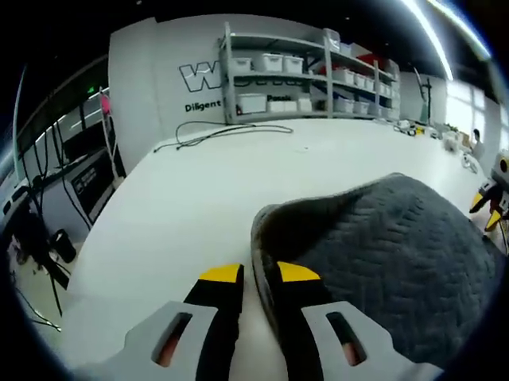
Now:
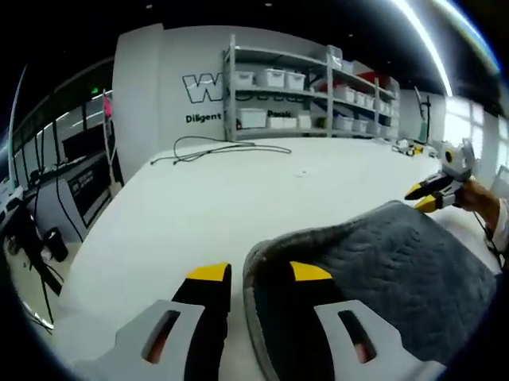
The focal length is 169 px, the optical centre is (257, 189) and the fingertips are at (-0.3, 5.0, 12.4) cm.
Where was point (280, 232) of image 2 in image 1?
[290, 199]
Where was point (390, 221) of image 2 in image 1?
[394, 189]
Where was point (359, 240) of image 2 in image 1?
[365, 206]
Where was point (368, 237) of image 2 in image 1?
[374, 204]
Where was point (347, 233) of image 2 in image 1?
[353, 197]
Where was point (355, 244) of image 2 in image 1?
[362, 209]
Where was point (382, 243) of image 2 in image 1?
[388, 209]
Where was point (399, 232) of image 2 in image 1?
[404, 199]
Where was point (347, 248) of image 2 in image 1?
[355, 212]
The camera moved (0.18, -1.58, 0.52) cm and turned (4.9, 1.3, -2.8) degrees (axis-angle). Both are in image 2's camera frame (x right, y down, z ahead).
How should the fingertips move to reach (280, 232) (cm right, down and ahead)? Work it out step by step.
Same point in image 1: (290, 199)
Lens distortion: too large to triangulate
Depth ≈ 21.3 cm
Right of the camera ≈ 3.0 cm
Down from the camera ≈ 5.7 cm
From the fingertips = (right, down, depth) - fingertips = (3.0, 5.7, 21.3) - (-0.3, 5.0, 12.4) = (3.3, 0.7, 8.9) cm
If I closed now, would that point be between the fingertips? no
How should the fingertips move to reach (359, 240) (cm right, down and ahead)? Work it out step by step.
Same point in image 1: (365, 206)
Lens distortion: too large to triangulate
Depth ≈ 16.1 cm
Right of the camera ≈ 11.7 cm
Down from the camera ≈ 5.9 cm
From the fingertips = (right, down, depth) - fingertips = (11.7, 5.9, 16.1) - (-0.3, 5.0, 12.4) = (12.0, 0.9, 3.7) cm
If I closed now, would that point be between the fingertips? no
